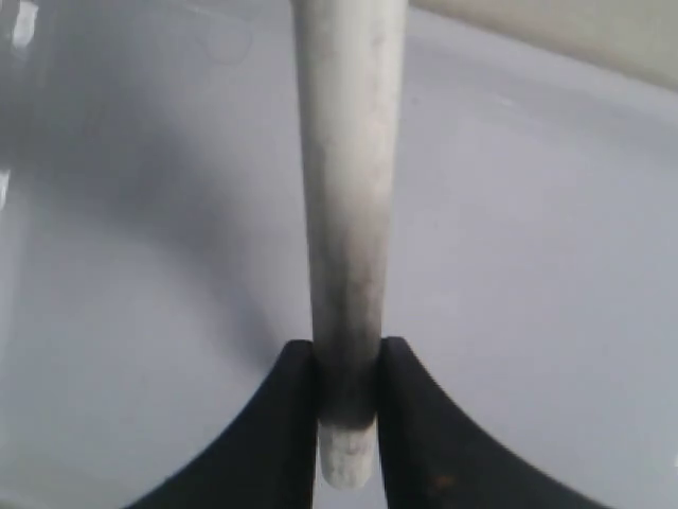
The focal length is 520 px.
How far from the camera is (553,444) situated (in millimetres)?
161

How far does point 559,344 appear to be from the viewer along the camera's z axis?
0.501 ft

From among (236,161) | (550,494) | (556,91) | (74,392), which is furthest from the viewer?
(74,392)

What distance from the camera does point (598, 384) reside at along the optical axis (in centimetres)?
15.4

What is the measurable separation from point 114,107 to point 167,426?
0.106 metres

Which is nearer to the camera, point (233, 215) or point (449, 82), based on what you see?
point (449, 82)

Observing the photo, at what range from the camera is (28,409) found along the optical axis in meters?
0.187

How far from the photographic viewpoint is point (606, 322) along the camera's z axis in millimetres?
149

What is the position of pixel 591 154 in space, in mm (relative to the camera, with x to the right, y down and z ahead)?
(66, -21, 136)

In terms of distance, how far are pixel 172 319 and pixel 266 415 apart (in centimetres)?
9.3

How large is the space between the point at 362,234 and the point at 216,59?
8.4cm

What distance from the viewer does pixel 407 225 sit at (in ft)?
0.490

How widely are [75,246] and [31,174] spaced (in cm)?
2.5

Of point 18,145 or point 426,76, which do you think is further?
point 18,145

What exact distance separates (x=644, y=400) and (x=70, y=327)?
0.180 metres

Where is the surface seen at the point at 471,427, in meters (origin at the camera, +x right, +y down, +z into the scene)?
(0.021, 0.030, 0.080)

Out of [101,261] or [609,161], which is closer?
[609,161]

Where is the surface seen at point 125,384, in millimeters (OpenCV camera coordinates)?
(-72, 51, 178)

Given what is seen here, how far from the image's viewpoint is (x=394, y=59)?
2.78 inches

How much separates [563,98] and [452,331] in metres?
0.071

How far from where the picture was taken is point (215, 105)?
0.148 meters

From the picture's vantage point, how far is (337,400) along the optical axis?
109 millimetres

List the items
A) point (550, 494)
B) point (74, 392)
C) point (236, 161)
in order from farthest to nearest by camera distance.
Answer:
point (74, 392), point (236, 161), point (550, 494)
